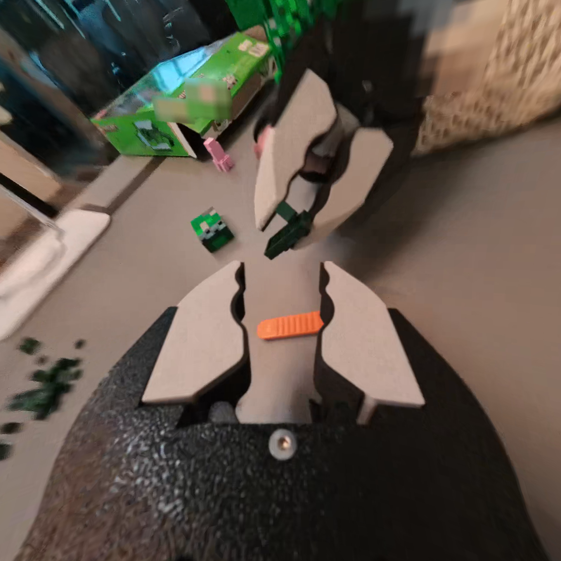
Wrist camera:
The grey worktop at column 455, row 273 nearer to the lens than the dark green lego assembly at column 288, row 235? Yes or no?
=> no
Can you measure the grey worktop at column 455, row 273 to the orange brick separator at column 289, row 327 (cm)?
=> 12.0
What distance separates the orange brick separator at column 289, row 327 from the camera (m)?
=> 0.175
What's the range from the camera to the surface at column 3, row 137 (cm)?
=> 243.5
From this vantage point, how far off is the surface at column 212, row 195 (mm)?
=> 318
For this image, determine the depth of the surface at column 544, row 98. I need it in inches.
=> 7.0
